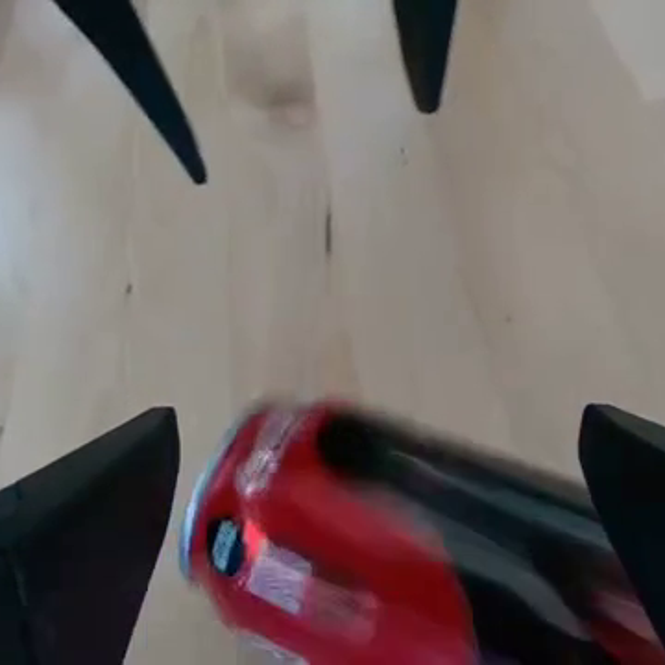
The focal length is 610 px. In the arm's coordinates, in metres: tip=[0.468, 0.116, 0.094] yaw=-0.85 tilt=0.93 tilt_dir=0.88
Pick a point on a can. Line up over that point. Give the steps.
Can: pixel (326, 538)
Where the gripper would land: (400, 485)
Error right in the picture ≈ -0.016 m
Error up in the picture ≈ -0.011 m
Picture right, in the arm's axes = (cos(yaw), sin(yaw)) = (cos(-0.85), sin(-0.85)) = (0.660, -0.751)
Picture up, in the arm's axes = (-sin(yaw), cos(yaw)) = (0.751, 0.660)
Move = error right * picture right + error up * picture up = -0.016 * (0.660, -0.751) + (-0.011) * (0.751, 0.660) = (-0.019, 0.005) m
New position = tip + move = (0.468, 0.116) + (-0.019, 0.005) = (0.449, 0.121) m
Length of the move = sqrt((-0.019)^2 + 0.005^2) = 0.01965 m
Lined up before moving (within 0.02 m)? 0.01965 < 0.02, so yes
